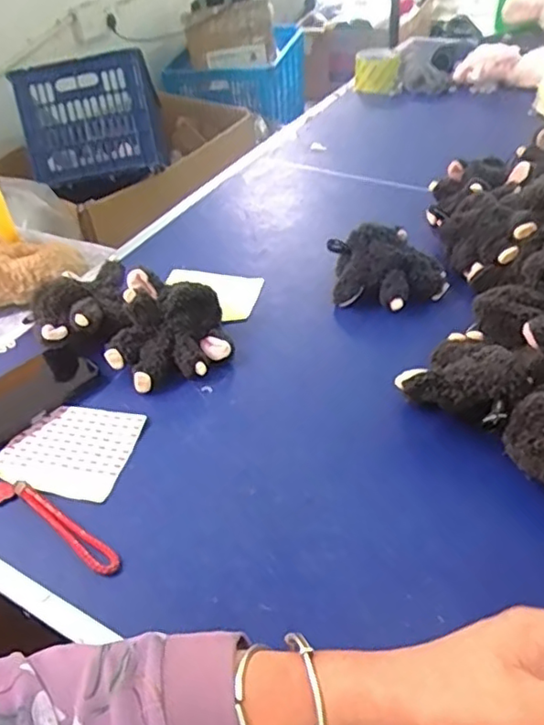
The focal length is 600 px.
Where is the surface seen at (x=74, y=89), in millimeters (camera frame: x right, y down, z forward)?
(-470, -650, 1450)

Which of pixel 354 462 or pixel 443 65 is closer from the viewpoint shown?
pixel 354 462

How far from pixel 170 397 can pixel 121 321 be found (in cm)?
10.5

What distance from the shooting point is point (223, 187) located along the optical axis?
0.934 meters

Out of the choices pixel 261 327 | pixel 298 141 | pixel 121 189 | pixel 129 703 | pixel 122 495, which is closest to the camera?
pixel 129 703

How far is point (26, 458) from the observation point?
547 mm

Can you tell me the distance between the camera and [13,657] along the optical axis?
35.8 centimetres

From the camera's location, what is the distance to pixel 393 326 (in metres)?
0.664

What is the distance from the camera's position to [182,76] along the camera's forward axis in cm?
200.3

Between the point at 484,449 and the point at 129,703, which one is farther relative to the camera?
the point at 484,449

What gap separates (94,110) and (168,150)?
34.0 cm

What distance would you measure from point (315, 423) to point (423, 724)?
0.979 ft

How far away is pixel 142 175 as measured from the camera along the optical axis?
60.81 inches

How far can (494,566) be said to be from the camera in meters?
0.444

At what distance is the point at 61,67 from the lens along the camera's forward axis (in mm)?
1403

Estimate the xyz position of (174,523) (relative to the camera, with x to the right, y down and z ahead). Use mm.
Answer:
(-80, 132, 489)

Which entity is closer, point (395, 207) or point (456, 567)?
point (456, 567)

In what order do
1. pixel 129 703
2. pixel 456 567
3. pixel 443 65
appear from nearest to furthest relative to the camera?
pixel 129 703
pixel 456 567
pixel 443 65

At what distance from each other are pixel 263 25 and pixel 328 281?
5.617 ft

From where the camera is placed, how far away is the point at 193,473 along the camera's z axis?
525mm

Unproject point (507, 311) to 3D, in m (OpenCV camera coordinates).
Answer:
(0.226, -0.049, 0.585)

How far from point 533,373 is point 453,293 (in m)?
0.204

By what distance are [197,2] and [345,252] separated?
1980 mm
